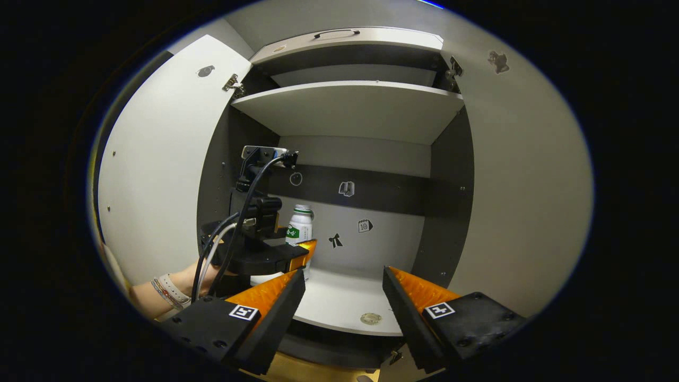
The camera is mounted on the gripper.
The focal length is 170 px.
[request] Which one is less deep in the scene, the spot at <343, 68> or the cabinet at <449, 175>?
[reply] The cabinet at <449, 175>
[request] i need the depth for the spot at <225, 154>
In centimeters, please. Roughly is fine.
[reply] 32 centimeters
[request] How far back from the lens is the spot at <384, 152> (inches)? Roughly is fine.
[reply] 17 inches
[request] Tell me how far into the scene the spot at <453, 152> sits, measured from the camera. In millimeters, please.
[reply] 257 millimeters
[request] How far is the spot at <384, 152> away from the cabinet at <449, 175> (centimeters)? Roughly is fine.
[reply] 21 centimeters
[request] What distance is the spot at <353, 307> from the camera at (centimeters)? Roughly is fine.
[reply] 26 centimeters
